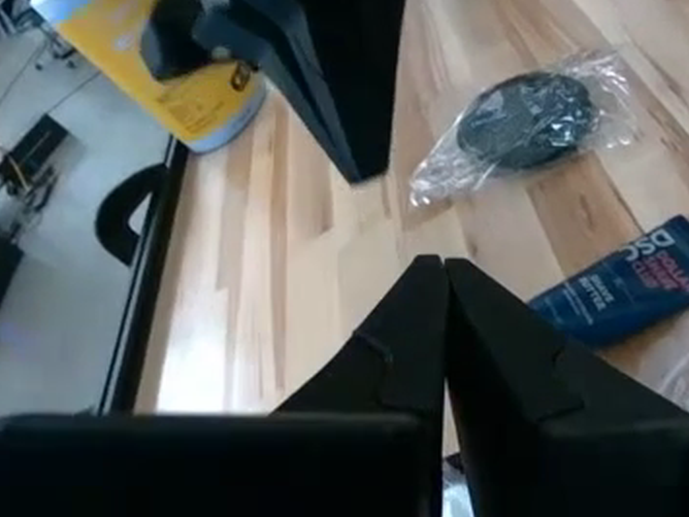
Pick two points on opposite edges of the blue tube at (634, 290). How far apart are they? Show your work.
True span ≈ 3.6 cm
Edges: (613, 252), (653, 323)
Apparent span = √((653 - 613)² + (323 - 252)²) = 81 px
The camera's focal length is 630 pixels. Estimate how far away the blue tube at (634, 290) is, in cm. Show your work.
Distance from the camera = focal length × true span / apparent span = 630 × 3.6 / 81 = 28.0 cm
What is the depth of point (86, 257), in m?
3.051
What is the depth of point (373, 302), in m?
0.379
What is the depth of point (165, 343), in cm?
48.4
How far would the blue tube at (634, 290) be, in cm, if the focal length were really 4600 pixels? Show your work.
Distance from the camera = focal length × true span / apparent span = 4600 × 3.6 / 81 = 204.4 cm
